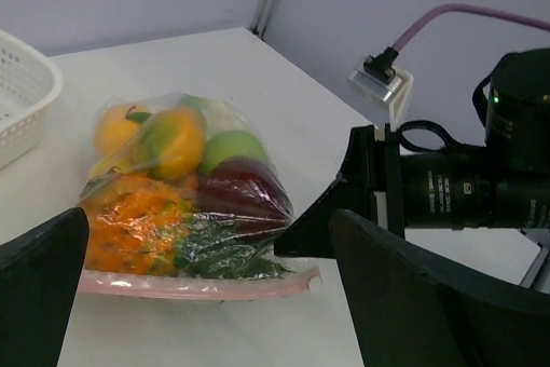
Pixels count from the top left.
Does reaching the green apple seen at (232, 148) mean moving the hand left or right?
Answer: Confirmed: right.
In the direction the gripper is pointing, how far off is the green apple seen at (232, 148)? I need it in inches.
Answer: Something like 8.0in.
